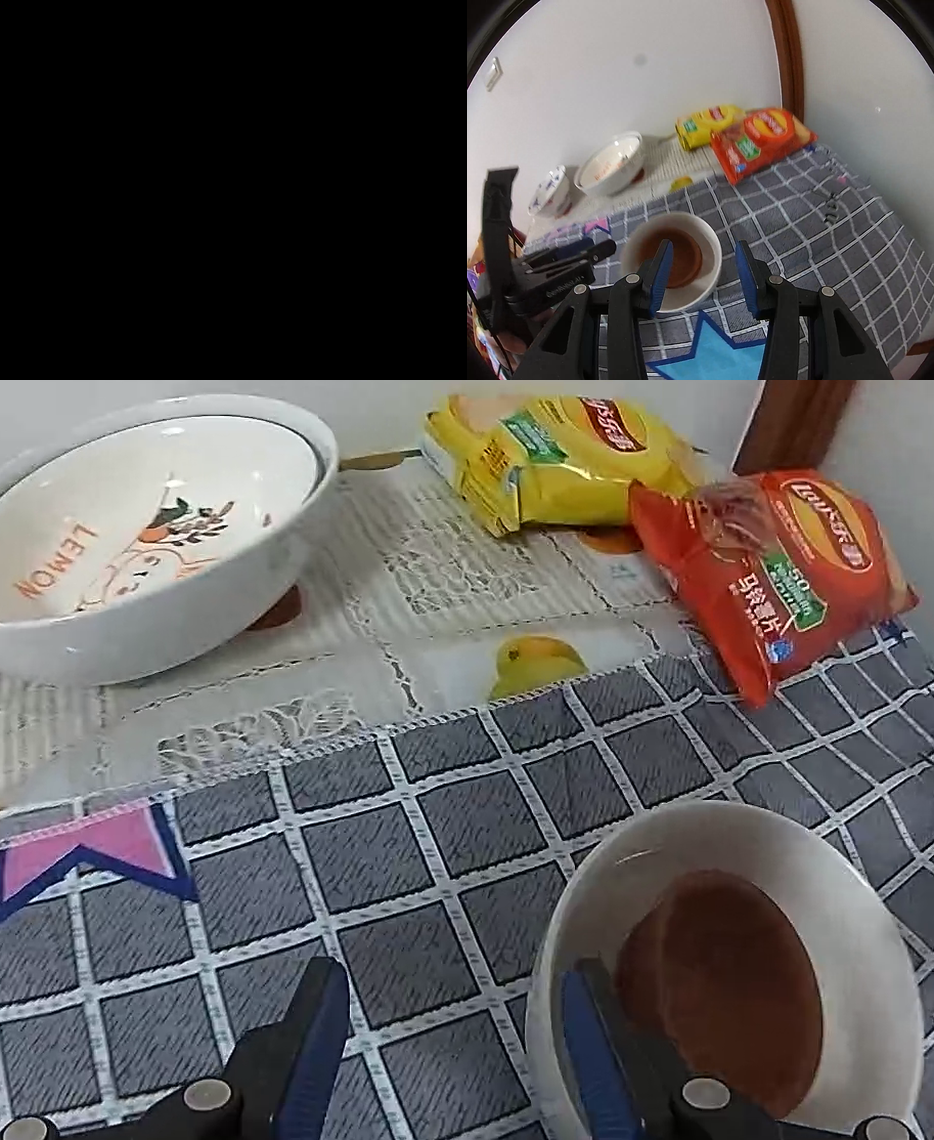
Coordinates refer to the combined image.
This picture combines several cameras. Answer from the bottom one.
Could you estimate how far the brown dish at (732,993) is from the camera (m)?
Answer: Looks like 0.151 metres.
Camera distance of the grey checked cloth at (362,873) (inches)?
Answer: It's about 8.1 inches away.
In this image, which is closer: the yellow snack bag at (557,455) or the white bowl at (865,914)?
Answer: the white bowl
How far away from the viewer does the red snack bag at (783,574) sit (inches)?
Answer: 10.8 inches or so.
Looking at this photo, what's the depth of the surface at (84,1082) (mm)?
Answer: Roughly 150 millimetres.
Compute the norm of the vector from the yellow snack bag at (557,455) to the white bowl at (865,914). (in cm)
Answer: Around 26.6 centimetres.
